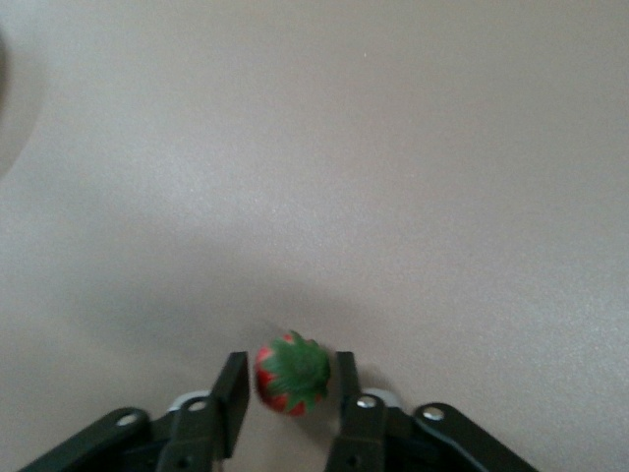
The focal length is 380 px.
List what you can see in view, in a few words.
A strawberry, black gripper fingers, a pale surface

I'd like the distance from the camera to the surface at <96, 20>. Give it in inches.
10.3 in, roughly.

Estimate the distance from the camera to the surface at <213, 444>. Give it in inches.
I'd estimate 3.8 in.

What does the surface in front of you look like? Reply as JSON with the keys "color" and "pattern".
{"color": "light greyish beige", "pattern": "plain"}

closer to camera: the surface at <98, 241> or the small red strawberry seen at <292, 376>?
The small red strawberry seen at <292, 376> is the nearer one.

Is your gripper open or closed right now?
My gripper is open, with a gap between its two fingers.

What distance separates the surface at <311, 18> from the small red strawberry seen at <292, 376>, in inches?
~8.1 in

